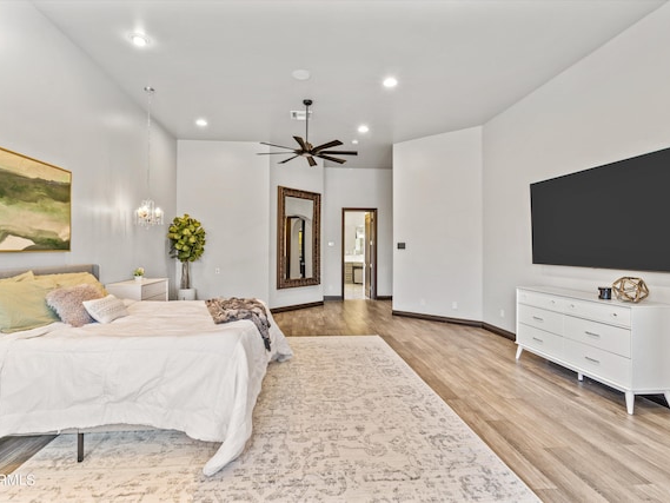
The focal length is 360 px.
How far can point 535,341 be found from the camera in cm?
396

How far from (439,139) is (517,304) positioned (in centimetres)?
335

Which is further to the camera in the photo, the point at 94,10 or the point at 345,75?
the point at 345,75

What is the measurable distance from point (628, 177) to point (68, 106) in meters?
5.24

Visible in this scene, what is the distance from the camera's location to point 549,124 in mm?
4403

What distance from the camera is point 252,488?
1888 millimetres

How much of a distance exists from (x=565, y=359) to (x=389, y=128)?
4.20 m

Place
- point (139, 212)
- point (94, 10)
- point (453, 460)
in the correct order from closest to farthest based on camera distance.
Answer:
point (453, 460)
point (94, 10)
point (139, 212)

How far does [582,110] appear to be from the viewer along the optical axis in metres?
3.89

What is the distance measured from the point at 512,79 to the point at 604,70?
0.94 m

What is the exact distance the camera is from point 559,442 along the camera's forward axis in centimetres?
241

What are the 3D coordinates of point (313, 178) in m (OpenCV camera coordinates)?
(-0.47, -1.59, 7.90)

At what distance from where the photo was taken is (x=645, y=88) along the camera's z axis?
3182 millimetres

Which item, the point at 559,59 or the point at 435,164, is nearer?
the point at 559,59

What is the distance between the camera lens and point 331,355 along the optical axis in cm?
426

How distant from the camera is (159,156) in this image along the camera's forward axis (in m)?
5.72

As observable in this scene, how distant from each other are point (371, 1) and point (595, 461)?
3588 millimetres

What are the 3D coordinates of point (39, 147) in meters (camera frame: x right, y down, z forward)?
(-2.56, -0.89, 3.07)

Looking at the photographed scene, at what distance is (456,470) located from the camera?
81.6 inches

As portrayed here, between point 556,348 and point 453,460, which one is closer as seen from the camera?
point 453,460

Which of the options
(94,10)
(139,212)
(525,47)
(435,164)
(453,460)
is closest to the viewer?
(453,460)

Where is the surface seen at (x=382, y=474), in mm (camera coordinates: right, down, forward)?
(261, 1243, 2027)

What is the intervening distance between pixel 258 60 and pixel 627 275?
4148 mm
